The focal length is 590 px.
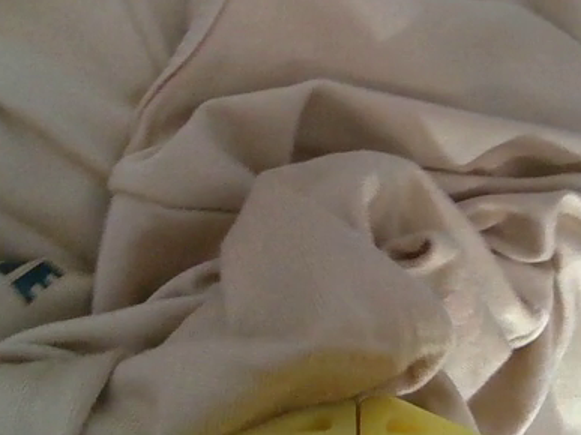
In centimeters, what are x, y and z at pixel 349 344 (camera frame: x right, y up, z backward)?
(0.8, -1.7, -7.8)

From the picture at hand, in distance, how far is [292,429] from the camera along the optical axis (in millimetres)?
78

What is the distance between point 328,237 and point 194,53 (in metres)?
0.053

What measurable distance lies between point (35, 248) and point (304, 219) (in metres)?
0.060

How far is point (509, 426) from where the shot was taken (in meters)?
0.154

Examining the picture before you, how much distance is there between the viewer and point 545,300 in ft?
0.471

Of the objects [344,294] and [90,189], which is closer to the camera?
[344,294]

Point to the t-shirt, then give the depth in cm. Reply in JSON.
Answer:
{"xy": [311, 282], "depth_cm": 8.5}

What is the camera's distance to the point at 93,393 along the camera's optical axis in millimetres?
85

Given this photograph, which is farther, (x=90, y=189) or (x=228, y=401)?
(x=90, y=189)

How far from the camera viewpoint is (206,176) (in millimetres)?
115

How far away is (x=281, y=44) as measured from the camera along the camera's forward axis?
4.84 inches

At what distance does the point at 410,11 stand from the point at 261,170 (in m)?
0.050

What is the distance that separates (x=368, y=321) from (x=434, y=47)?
79mm

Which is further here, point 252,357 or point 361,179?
point 361,179

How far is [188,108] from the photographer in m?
0.123

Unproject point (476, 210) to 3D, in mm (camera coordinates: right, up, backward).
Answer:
(43, 2, -134)

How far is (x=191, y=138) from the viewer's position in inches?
4.52
